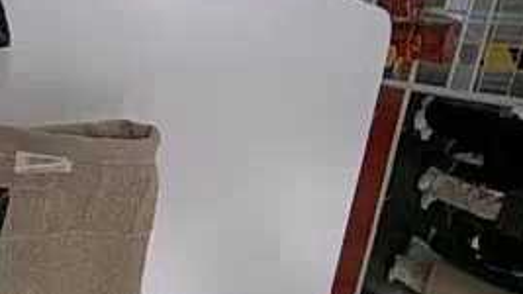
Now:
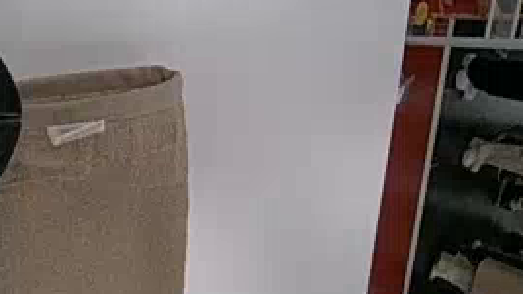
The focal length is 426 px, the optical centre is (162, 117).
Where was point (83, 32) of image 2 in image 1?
[60, 73]
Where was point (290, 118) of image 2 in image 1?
[263, 166]
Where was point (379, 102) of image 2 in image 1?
[348, 152]
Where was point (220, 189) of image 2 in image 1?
[187, 236]
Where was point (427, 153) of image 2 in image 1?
[383, 187]
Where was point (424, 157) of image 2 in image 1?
[379, 190]
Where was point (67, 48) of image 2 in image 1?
[41, 88]
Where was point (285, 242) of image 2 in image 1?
[246, 288]
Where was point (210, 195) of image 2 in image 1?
[176, 242]
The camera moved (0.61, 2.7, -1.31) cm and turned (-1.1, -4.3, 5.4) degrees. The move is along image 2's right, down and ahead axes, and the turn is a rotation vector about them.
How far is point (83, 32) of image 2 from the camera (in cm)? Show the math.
Same point in image 1: (60, 73)
Lens distortion: small
With the camera's turn undone = (60, 73) rotated by (1.1, 4.3, -5.4) degrees = (89, 74)
Disparity in y = 74 - 32 = 42 px
Pixels from centre = 74 - 117 = -43 px
Depth = (focal length * move down - pixels from centre * move ahead) / disparity = (426 * 2.7 - (-43) * (-1.31)) / 42 = (1150.2 - 56.33) / 42 = 1093.87 / 42 = 26.0 cm
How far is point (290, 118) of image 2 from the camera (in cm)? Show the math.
Same point in image 1: (263, 166)
Lens distortion: small
With the camera's turn undone = (263, 166) rotated by (1.1, 4.3, -5.4) degrees = (301, 147)
Disparity in y = 147 - 118 = 29 px
Pixels from centre = 147 - 117 = 30 px
Depth = (focal length * move down - pixels from centre * move ahead) / disparity = (426 * 2.7 - 30 * (-1.31)) / 29 = (1150.2 - (-39.3)) / 29 = 1189.5 / 29 = 41.0 cm
